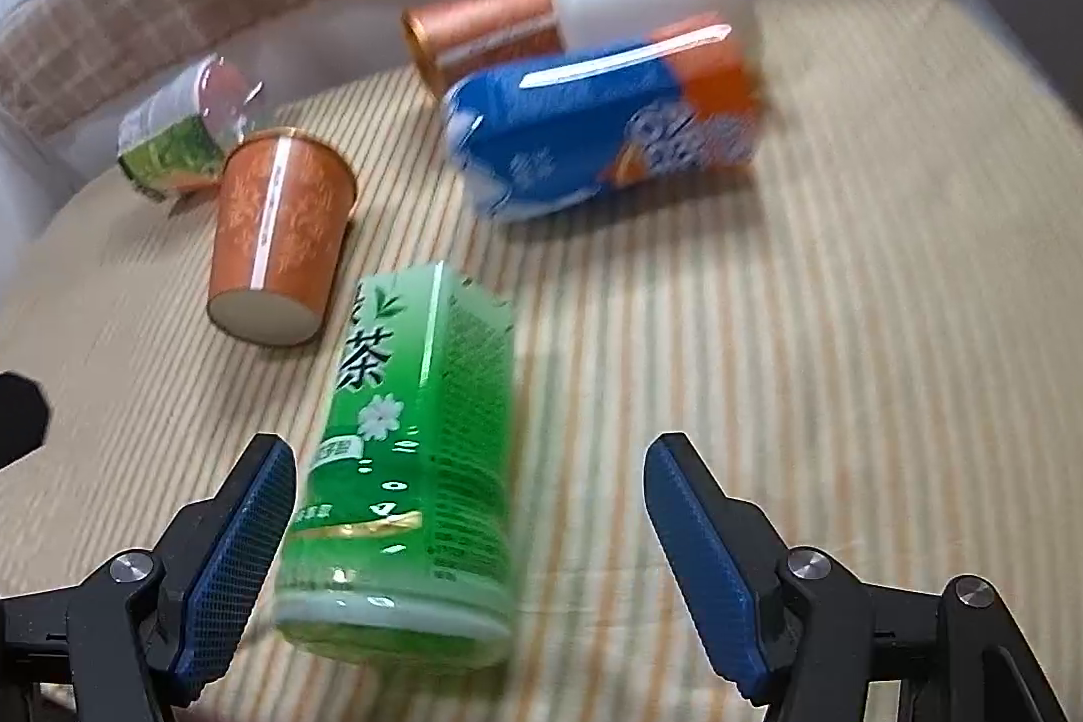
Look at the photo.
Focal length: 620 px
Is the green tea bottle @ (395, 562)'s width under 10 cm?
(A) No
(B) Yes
(B)

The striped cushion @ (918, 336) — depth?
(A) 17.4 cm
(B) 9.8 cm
(A)

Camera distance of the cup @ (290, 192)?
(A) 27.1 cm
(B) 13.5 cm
(A)

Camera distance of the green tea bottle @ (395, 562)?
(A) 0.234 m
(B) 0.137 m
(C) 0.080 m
(B)

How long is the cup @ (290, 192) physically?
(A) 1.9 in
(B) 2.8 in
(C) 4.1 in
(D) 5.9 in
(C)

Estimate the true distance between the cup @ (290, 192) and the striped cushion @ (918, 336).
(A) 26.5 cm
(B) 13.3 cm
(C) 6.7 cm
(A)

